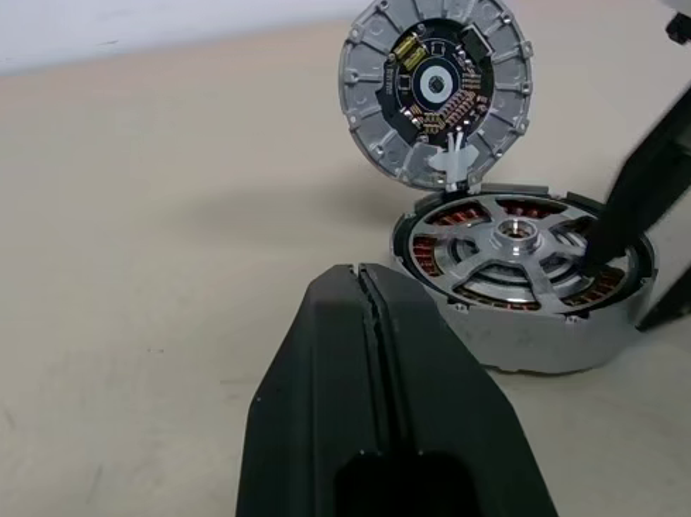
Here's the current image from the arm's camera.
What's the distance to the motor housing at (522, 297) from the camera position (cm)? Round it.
19cm

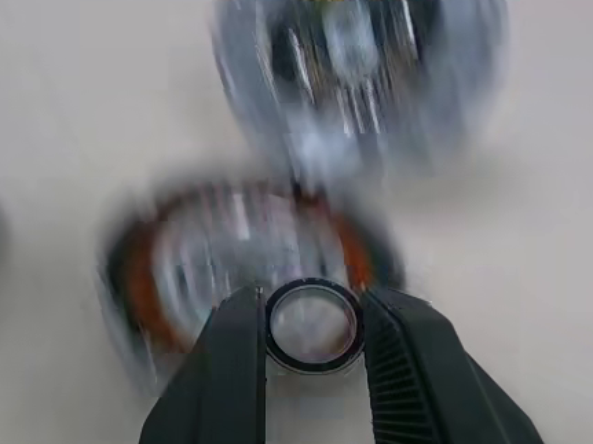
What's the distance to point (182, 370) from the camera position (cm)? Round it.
8cm

